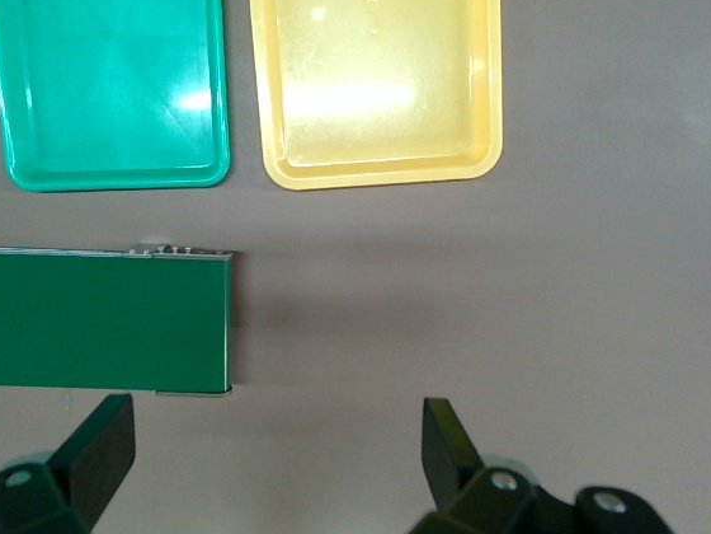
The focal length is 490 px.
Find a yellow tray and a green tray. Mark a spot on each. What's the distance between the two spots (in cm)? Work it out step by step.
Yellow tray: at (378, 22), depth: about 54.5 cm
Green tray: at (104, 12), depth: about 54.5 cm
Difference across the image: about 30.6 cm
Depth difference = 54.5 - 54.5 = 0.0 cm
Distance = sqrt(difference across the image^2 + depth difference^2) = sqrt(30.6^2 + 0.0^2) = 30.6 cm
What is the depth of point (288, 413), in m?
0.615
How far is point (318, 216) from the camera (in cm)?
57.8
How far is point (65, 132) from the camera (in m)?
0.565
